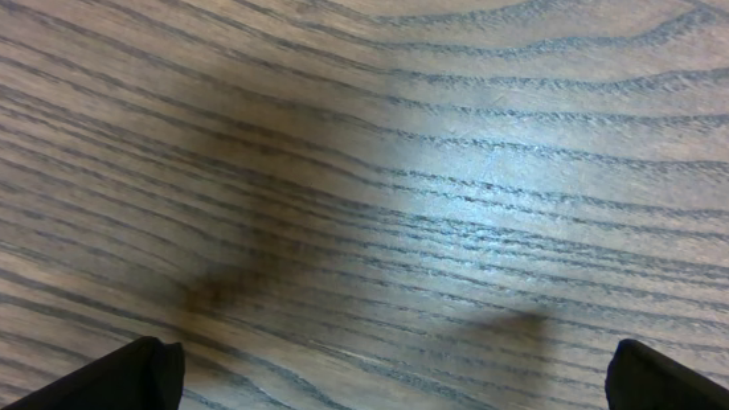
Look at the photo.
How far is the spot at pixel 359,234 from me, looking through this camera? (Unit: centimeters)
About 12 centimeters from the camera.
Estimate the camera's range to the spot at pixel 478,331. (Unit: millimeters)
Depth: 118 millimeters.
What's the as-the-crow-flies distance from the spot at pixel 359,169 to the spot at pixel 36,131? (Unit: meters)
My estimate is 0.09 meters.
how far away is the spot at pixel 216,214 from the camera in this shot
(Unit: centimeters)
Roughly 12 centimeters.
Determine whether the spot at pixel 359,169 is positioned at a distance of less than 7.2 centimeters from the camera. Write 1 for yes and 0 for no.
0
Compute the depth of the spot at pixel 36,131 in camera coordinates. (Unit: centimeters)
Looks like 12 centimeters.
